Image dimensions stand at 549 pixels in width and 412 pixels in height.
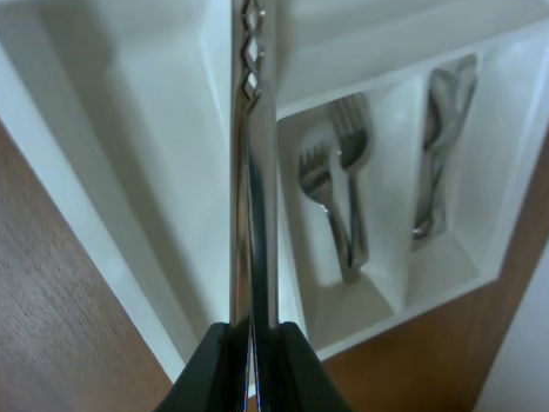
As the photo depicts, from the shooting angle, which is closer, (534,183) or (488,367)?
(534,183)

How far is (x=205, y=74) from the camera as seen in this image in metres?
0.223

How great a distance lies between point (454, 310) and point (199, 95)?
469 millimetres

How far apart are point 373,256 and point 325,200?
90mm

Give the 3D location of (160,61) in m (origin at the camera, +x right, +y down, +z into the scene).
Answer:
(-0.063, -0.080, 0.209)

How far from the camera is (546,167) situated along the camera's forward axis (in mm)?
424

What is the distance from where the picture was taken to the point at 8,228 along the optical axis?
0.227 m

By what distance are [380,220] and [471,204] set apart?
10.6 centimetres

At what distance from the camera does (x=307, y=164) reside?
278 mm

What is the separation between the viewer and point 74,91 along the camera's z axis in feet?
0.648

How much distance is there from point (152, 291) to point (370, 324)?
0.210 meters

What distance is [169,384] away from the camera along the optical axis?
0.374 m

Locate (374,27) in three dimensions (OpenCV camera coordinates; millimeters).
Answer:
(61, -109, 237)

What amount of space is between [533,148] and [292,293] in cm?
22.6

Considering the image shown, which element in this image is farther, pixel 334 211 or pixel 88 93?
pixel 334 211

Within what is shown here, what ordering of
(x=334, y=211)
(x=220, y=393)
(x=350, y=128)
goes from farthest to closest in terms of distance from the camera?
(x=334, y=211) > (x=350, y=128) > (x=220, y=393)

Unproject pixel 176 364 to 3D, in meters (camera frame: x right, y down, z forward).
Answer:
(-0.073, 0.118, 0.280)

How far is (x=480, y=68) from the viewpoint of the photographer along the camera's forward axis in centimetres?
29.9

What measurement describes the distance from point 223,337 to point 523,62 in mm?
293

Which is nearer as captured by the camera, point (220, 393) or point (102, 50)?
point (220, 393)

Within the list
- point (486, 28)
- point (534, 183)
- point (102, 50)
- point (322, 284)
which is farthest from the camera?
point (534, 183)

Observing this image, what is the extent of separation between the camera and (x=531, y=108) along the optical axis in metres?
0.285

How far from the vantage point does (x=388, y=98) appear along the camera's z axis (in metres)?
0.261
